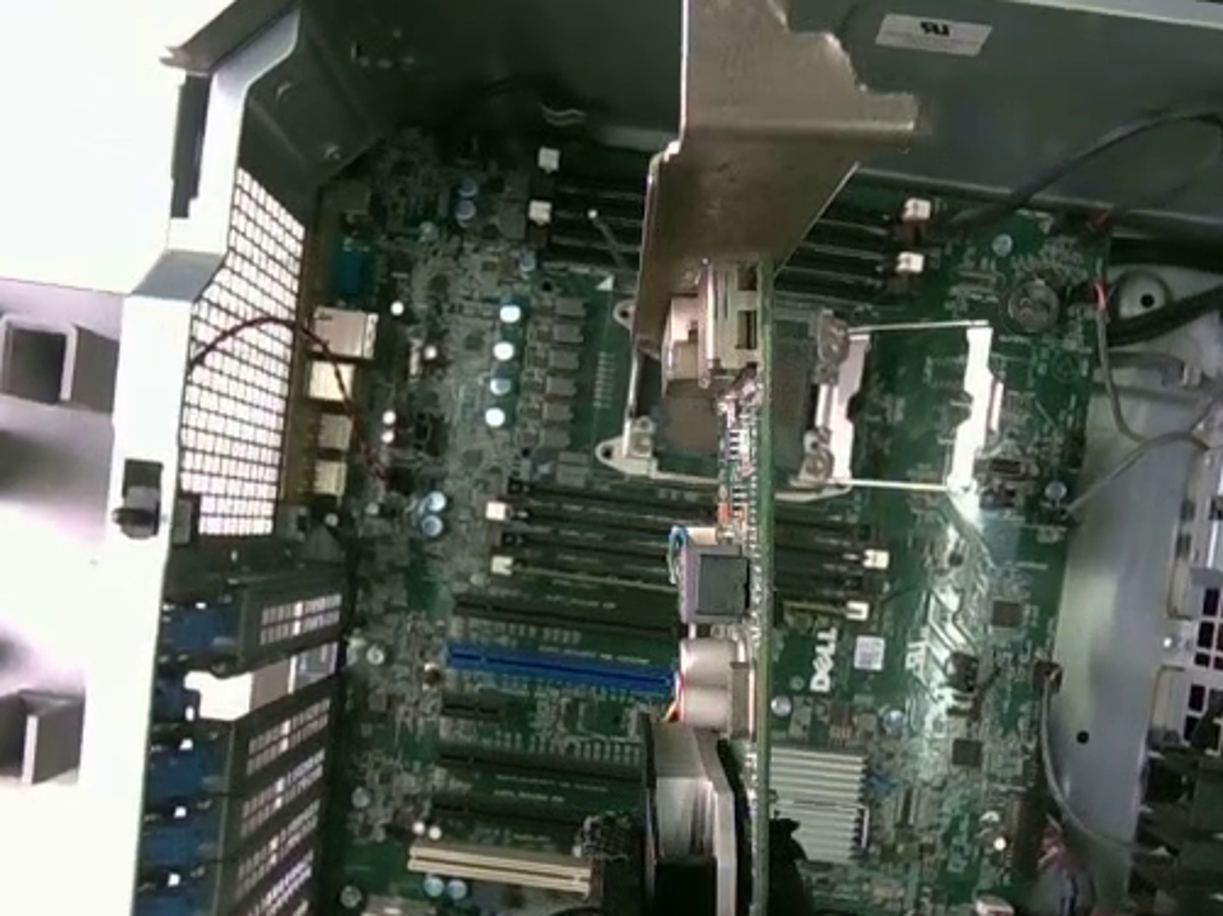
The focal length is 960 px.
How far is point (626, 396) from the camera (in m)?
0.384
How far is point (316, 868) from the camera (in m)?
0.387
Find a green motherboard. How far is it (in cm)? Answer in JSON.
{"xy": [816, 672], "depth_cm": 38.9}
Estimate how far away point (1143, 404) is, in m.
0.399
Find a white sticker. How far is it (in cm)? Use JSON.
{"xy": [933, 30], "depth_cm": 27.3}
